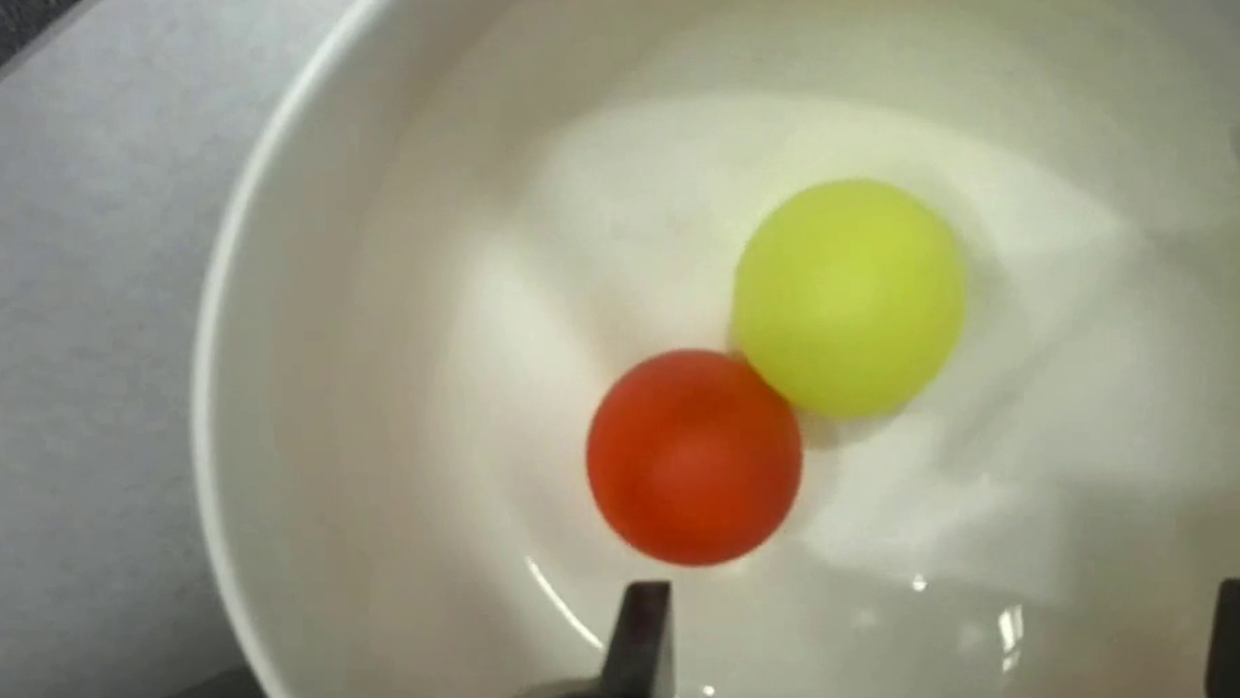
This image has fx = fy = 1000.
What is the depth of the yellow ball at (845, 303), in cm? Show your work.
Actual size ≈ 4.1 cm
Opposite edges: (783, 396), (916, 198)
Apparent size = √((916 - 783)² + (396 - 198)²) = 239 px
Distance from the camera = focal length · actual size / apparent size = 1000 · 4.1 / 239 = 17.2 cm
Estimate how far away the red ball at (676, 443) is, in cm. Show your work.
Actual size ≈ 4.0 cm
Opposite edges: (616, 383), (770, 537)
Apparent size = √((770 - 616)² + (537 - 383)²) = 218 px
Distance from the camera = focal length · actual size / apparent size = 1000 · 4.0 / 218 = 18.3 cm
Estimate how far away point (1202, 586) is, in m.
0.177
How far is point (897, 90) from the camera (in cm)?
16.8
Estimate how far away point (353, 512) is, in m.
0.179
